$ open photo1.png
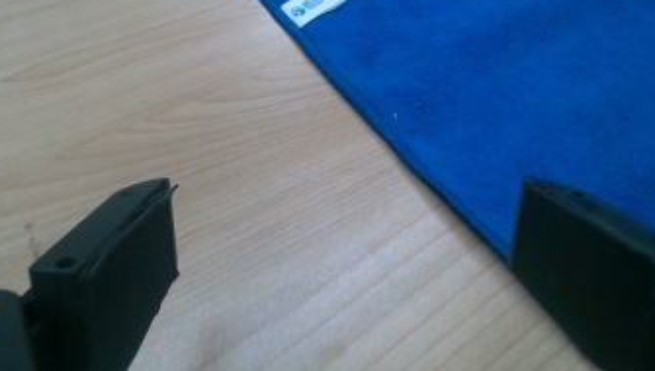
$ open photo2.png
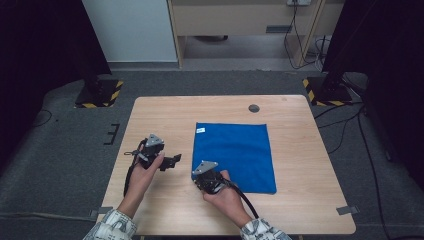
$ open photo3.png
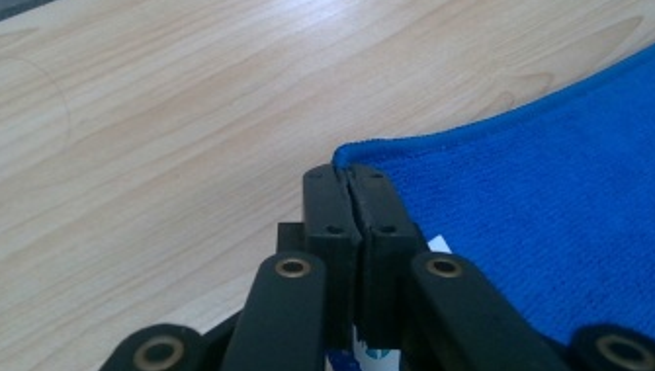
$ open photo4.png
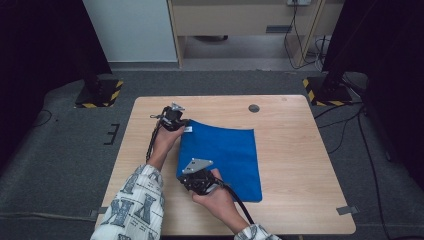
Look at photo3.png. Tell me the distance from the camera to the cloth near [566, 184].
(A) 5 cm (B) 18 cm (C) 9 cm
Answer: B
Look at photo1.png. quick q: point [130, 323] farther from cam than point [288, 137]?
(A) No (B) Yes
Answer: A
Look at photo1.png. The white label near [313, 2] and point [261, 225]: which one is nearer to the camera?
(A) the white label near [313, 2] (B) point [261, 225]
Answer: B
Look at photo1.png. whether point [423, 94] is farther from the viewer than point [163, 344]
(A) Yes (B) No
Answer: A
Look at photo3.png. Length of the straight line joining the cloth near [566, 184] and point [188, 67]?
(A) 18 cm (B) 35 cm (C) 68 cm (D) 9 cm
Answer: A
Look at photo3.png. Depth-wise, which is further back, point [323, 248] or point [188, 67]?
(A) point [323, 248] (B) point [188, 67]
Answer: B
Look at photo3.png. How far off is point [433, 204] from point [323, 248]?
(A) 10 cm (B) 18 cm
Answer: A
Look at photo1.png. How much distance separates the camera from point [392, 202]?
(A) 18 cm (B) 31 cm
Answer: A
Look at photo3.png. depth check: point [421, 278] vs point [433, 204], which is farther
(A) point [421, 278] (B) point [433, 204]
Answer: B
